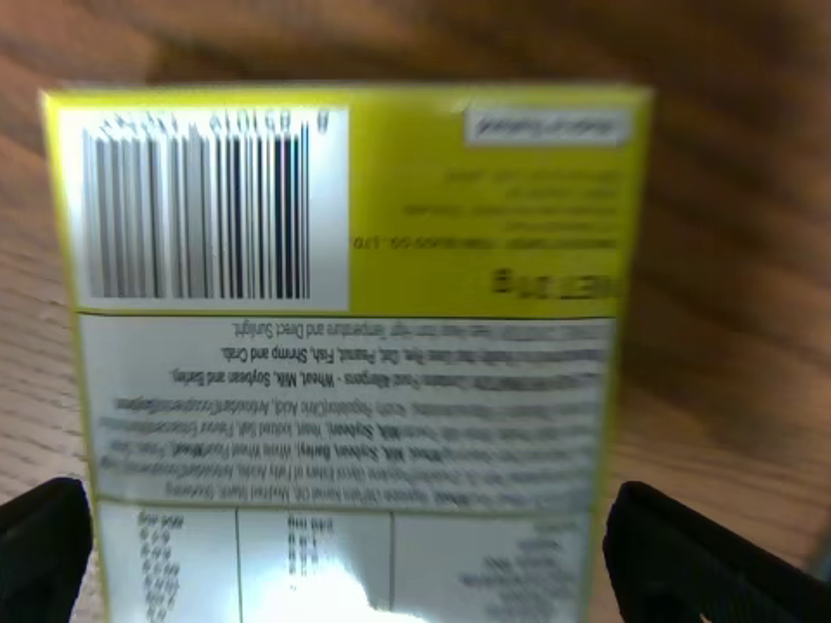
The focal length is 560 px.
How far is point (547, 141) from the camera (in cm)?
7.2
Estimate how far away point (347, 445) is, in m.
0.080
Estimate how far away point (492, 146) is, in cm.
7.2
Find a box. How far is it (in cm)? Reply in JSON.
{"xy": [348, 243], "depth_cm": 7.5}
